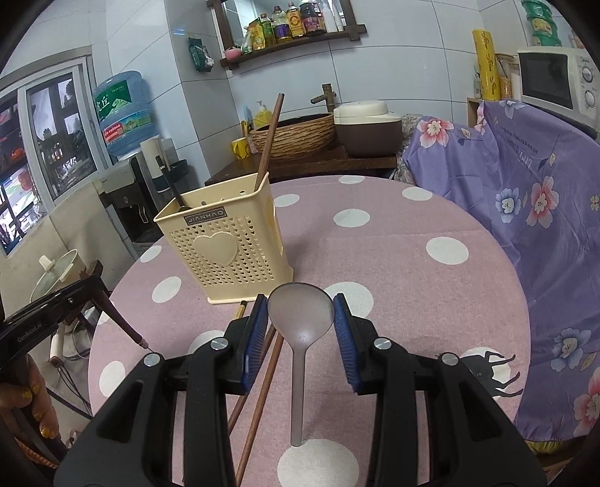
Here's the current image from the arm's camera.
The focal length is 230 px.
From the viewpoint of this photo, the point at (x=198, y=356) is 6.9cm away.
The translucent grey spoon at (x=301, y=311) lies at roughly 11.6cm from the camera.
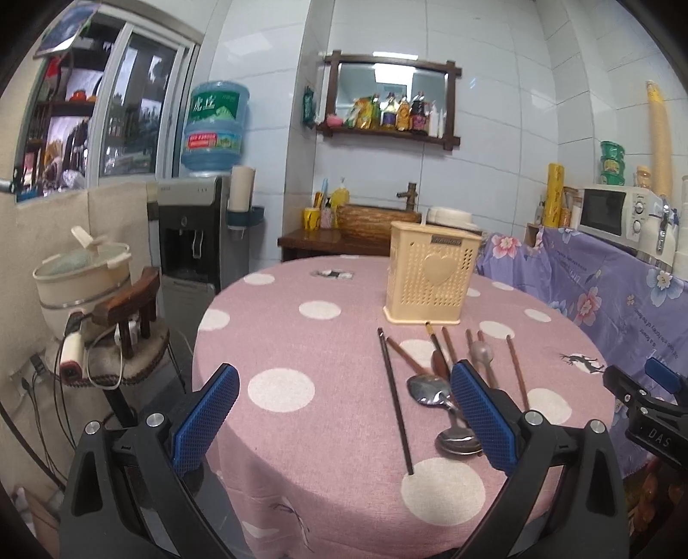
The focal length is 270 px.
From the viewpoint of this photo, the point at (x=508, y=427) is 6.1cm away.
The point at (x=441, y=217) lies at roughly 92.3cm from the camera.
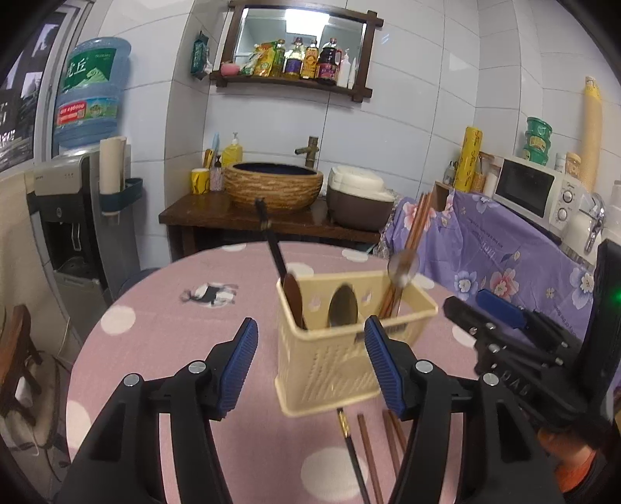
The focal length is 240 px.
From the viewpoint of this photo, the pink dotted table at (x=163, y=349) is 27.7cm away.
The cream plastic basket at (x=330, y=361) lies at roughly 18.4cm from the camera.
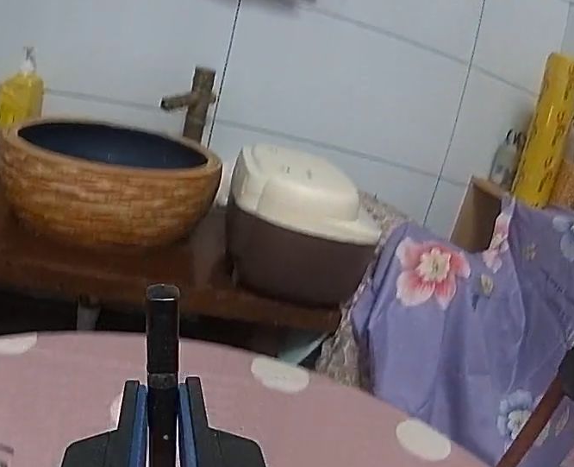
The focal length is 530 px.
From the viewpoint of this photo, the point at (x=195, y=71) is 110.3cm away.
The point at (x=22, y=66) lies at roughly 95.9cm from the camera.
